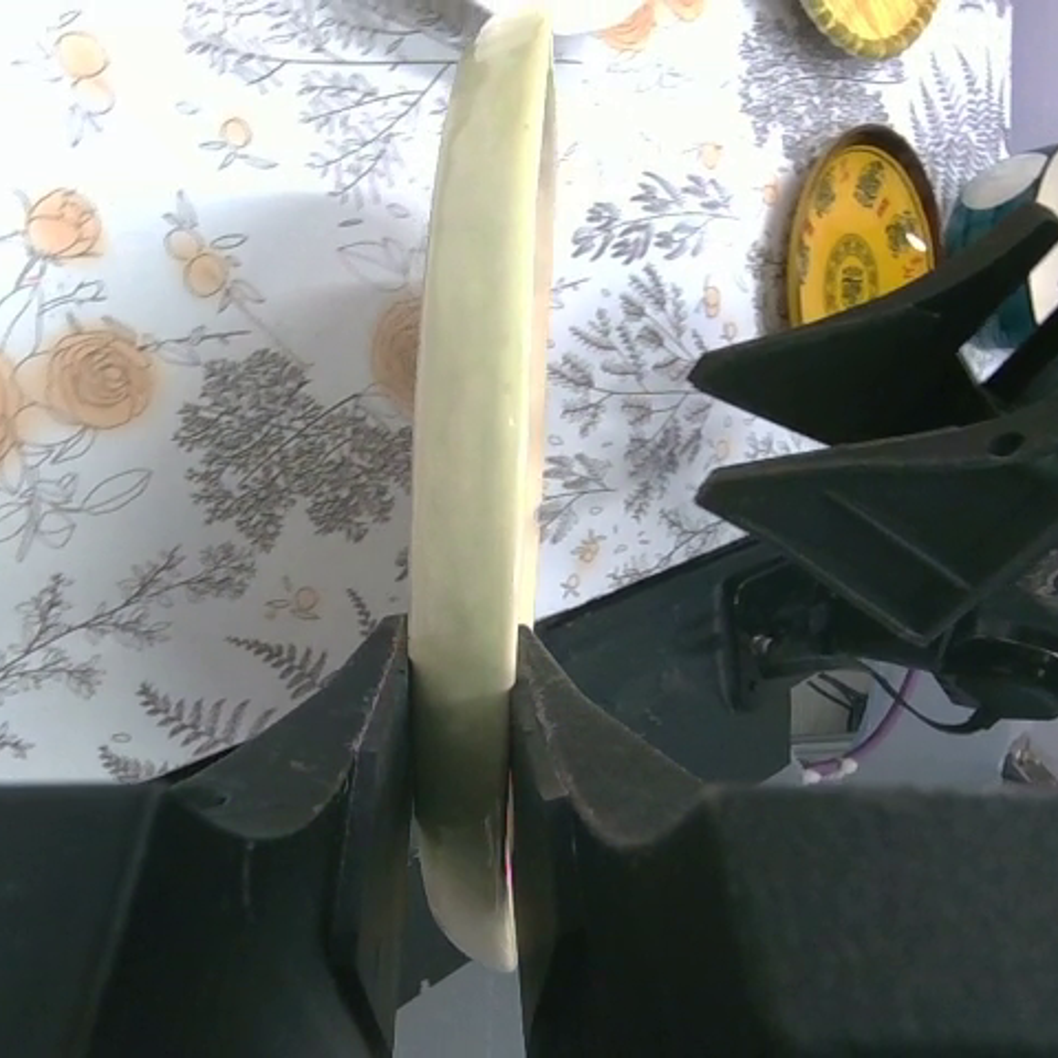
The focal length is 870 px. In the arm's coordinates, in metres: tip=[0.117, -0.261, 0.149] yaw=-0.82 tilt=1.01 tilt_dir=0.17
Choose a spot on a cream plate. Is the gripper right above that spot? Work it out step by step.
Cream plate: at (479, 397)
Spot straight below the gripper: (160, 568)
Offset right in the image: about -0.018 m, after correcting for the viewing angle (in raw pixels, the point is right of the landing spot)
Offset up in the image: about 0.040 m
Image right, in the arm's axes = (cos(yaw), sin(yaw)) = (cos(-0.82), sin(-0.82)) = (0.682, -0.731)
Image up, in the arm's axes = (-sin(yaw), cos(yaw)) = (0.731, 0.682)
Move = offset right * image right + offset up * image up = -0.018 * (0.682, -0.731) + 0.040 * (0.731, 0.682) = (0.017, 0.040) m
Target = tip + move = (0.117, -0.261) + (0.017, 0.040) = (0.134, -0.221) m
Distance to move = sqrt(0.017^2 + 0.040^2) = 0.043 m
Lined up (within 0.02 m)? 0.043 >= 0.02, so no
